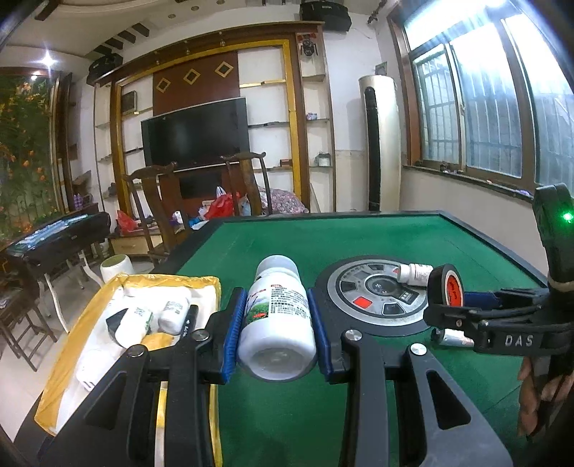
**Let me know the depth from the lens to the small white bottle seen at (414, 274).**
Approximately 12 inches

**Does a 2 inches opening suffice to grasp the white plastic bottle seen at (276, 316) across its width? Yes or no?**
Yes

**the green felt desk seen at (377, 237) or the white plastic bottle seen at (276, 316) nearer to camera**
The white plastic bottle

